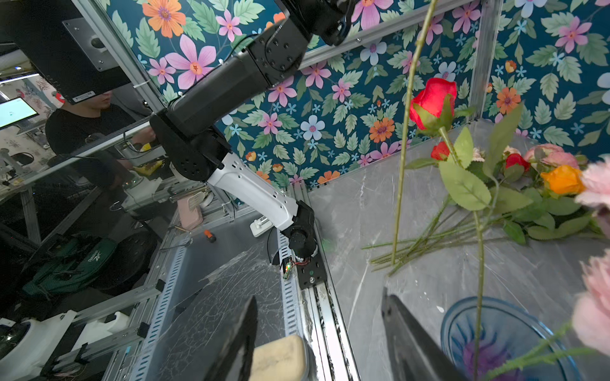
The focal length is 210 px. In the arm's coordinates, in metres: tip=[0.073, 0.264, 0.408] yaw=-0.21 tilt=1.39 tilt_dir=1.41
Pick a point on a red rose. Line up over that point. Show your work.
Red rose: at (430, 98)
Spot straight below the gripper: below the image
Error right in the image ~ 0.138 m
Error up in the image ~ 0.220 m
Image right, in the arm's axes = (cos(yaw), sin(yaw)) = (cos(-0.21), sin(-0.21)) = (0.978, -0.208)
Image up, in the arm's axes = (-sin(yaw), cos(yaw)) = (0.208, 0.978)
Move = error right * image right + error up * image up = 0.138 * (0.978, -0.208) + 0.220 * (0.208, 0.978) = (0.181, 0.186) m
Goal = tip + move = (0.073, 0.264) + (0.181, 0.186) = (0.254, 0.450) m
Length of the move = sqrt(0.181**2 + 0.186**2) = 0.260 m
Lined up to begin with (within 0.02 m)? 0.260 >= 0.02, so no
